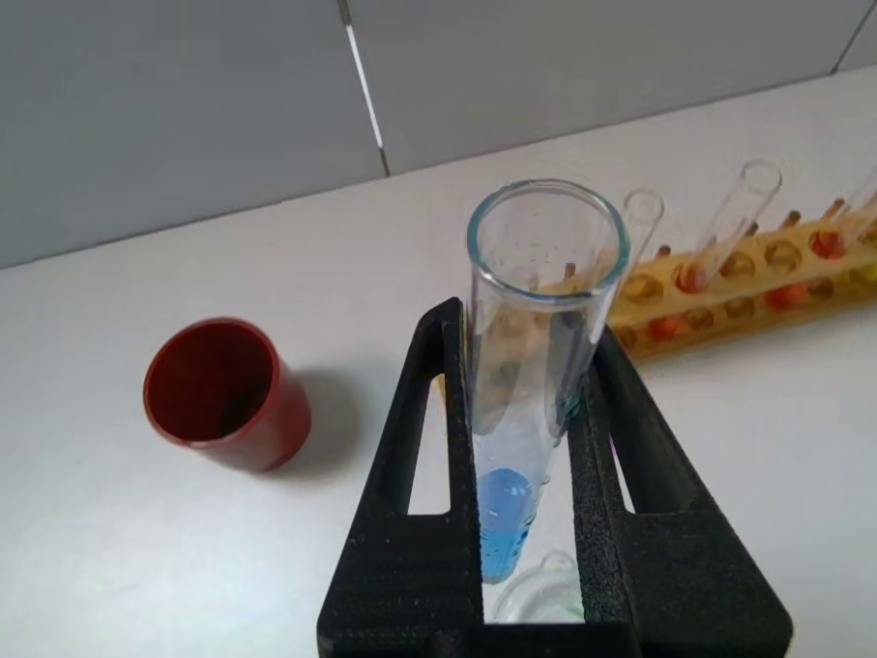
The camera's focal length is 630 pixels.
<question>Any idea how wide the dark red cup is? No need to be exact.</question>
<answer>11 cm</answer>
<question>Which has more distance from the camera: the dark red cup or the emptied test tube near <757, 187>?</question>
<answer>The dark red cup</answer>
